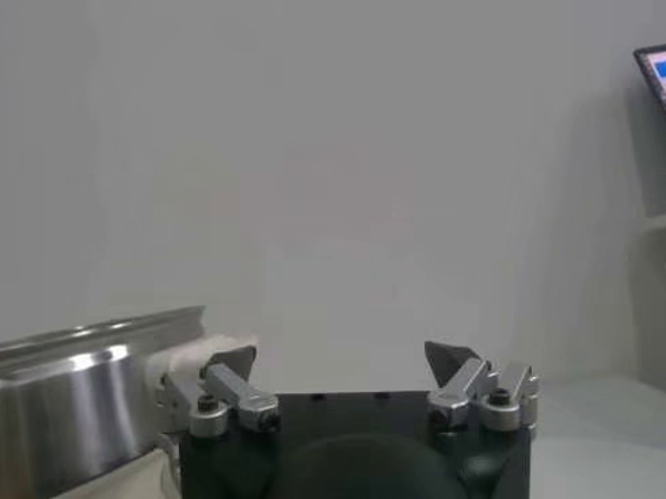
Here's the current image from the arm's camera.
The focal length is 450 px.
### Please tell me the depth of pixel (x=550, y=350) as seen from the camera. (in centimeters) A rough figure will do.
64

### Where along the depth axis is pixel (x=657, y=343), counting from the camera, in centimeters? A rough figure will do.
63

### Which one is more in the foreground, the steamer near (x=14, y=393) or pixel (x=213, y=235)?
steamer near (x=14, y=393)

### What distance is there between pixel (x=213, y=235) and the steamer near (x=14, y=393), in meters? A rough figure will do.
0.46

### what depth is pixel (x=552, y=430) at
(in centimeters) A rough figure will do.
48

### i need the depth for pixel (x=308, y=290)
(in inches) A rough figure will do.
26

